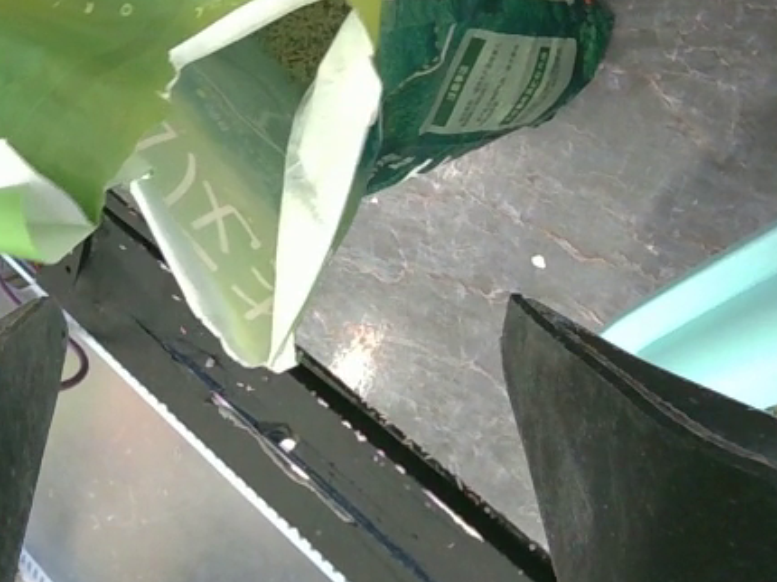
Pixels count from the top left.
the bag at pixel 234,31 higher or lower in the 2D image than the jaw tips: Higher.
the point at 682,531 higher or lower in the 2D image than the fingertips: Lower.
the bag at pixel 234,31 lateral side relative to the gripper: Left.
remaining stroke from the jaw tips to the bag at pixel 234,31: 7.9 centimeters.
